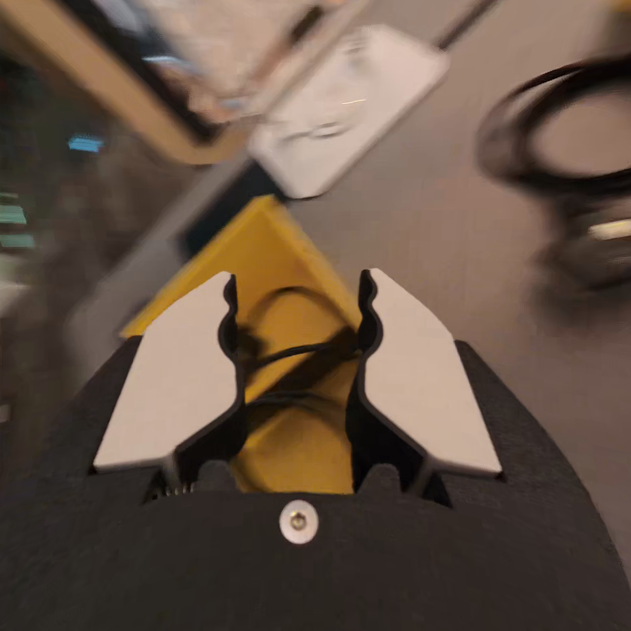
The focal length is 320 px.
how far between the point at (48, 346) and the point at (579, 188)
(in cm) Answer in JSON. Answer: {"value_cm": 270.2}
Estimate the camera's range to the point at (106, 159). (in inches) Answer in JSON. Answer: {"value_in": 89.4}
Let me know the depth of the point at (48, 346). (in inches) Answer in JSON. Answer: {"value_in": 81.6}
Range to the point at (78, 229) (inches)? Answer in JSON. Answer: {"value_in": 87.8}
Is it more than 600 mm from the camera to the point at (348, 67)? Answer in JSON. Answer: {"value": false}
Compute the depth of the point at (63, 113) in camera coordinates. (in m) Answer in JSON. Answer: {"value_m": 2.898}
